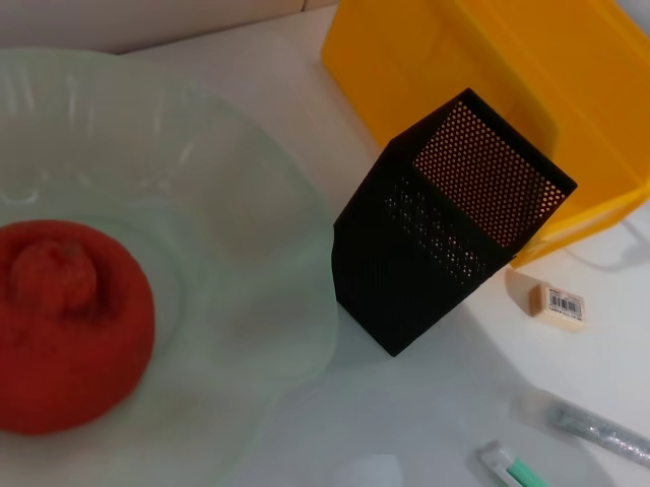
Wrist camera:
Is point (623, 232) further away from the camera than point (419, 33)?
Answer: Yes
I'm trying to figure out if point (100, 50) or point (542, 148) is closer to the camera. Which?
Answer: Point (542, 148)
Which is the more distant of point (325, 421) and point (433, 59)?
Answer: Point (433, 59)
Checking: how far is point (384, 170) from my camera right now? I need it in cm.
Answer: 27.8 centimeters
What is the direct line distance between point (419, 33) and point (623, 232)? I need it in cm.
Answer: 23.1 centimeters
